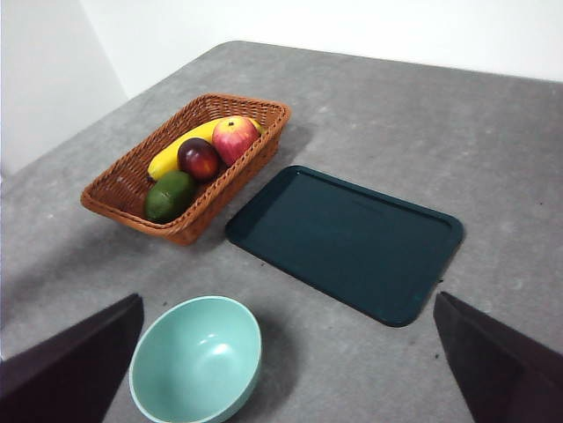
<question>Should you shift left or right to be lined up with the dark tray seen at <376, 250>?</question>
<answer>Going by the photo, right.</answer>
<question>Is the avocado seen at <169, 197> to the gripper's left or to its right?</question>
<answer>My answer: left.</answer>
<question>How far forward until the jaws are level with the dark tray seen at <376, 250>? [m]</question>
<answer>About 0.312 metres, forward only.</answer>
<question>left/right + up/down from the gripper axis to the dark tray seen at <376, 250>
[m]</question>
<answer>You'd move 0.102 metres to the right and 0.140 metres down.</answer>
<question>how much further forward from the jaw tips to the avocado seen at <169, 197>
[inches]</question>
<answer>The avocado seen at <169, 197>: 15.7 inches.</answer>
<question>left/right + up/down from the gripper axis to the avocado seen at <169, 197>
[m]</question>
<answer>Aligning the claw with the avocado seen at <169, 197> in the end effector's frame takes 0.160 metres to the left and 0.105 metres down.</answer>
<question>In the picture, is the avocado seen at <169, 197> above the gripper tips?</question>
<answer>Yes.</answer>
